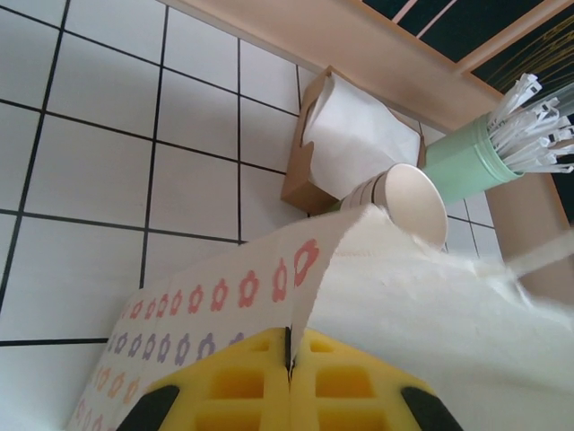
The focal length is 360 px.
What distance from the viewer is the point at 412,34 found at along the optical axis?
556 mm

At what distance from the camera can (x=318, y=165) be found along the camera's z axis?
1.392ft

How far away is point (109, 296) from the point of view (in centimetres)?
30.4

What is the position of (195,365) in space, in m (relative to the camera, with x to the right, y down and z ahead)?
(-0.018, 0.030, 0.072)

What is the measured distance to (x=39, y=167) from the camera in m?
0.306

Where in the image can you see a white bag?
(421, 301)

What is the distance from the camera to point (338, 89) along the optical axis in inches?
18.74

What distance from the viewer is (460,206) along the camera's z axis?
69.1 centimetres

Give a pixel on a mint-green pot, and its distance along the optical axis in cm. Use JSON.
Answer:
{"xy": [462, 162], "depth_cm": 51.0}

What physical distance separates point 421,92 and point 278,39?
1.007ft

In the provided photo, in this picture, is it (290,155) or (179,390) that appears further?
(290,155)

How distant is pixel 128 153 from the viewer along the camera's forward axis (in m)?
0.354

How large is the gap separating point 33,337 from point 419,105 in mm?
722

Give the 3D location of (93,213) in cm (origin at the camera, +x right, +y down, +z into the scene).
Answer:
(-17.3, -0.4, 31.8)

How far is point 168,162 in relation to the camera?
0.375 metres

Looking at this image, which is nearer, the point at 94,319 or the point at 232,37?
the point at 94,319

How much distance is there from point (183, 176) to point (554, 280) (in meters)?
0.729

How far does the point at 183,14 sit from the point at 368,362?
1.648 feet

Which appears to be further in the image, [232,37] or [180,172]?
[232,37]
